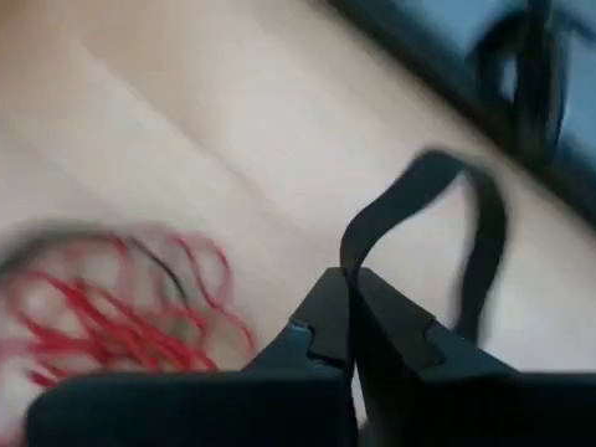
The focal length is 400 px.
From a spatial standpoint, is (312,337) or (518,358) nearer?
(312,337)

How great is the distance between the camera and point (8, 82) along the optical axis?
178 millimetres

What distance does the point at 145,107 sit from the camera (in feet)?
0.605

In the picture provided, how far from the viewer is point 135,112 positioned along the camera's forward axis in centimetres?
18.3

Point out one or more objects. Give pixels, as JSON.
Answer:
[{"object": "black band", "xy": [487, 234]}]

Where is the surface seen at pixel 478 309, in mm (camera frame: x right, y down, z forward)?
(85, 40, 188)

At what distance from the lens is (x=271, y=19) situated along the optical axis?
0.203 metres

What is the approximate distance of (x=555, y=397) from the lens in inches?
1.33

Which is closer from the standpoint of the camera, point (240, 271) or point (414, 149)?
point (240, 271)

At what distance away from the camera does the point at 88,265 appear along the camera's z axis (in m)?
0.167

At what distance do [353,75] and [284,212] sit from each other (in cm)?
8.1

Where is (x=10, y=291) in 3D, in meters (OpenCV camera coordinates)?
(-0.114, 0.027, 0.161)

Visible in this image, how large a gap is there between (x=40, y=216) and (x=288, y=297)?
10.9 cm

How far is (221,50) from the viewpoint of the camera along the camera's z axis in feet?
0.642

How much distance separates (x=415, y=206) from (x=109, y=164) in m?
0.141

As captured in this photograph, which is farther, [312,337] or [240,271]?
[240,271]

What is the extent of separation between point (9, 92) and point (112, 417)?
0.194 meters

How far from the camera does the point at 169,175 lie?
0.589ft
